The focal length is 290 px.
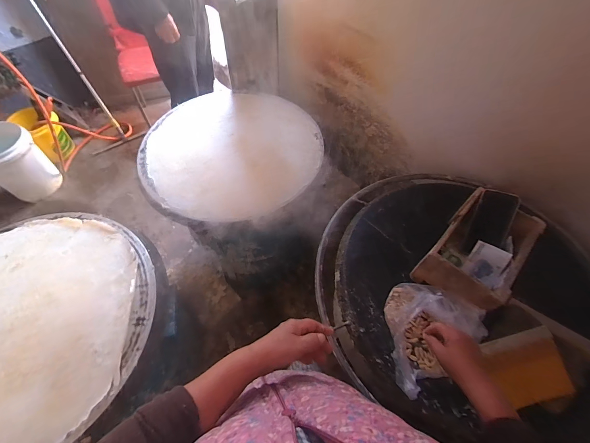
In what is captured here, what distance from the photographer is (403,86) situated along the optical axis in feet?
3.38

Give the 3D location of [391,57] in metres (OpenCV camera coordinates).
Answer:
(0.346, -0.585, 1.020)

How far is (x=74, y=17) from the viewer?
1.84 metres

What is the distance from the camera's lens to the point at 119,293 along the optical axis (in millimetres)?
732

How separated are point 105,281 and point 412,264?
0.80 metres

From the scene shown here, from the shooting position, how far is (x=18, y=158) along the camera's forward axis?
5.390ft

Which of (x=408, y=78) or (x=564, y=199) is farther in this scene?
(x=408, y=78)

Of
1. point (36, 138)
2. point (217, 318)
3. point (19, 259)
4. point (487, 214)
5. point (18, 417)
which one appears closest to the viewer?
point (18, 417)

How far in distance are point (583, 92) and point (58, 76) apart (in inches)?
114.72

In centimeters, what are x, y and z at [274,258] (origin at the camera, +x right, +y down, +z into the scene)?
(-10.7, 19.2, 150.6)

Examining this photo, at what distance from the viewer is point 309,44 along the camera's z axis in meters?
1.27

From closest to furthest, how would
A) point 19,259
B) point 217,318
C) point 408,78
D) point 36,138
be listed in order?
point 19,259 → point 408,78 → point 217,318 → point 36,138

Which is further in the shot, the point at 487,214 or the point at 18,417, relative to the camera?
the point at 487,214

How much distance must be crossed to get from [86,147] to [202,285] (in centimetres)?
154.4

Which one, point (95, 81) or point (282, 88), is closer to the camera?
point (282, 88)

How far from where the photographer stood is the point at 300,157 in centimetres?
101.4

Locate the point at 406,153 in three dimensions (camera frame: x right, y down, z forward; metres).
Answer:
(0.463, -0.285, 1.192)

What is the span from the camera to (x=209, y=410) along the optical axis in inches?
13.14

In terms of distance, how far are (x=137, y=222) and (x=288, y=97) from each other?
1.09m

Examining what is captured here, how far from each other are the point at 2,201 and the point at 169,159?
165.8 cm

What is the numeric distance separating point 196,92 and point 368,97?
3.364 feet

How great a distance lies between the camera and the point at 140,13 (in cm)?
132.4

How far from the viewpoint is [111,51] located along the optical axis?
2.03m
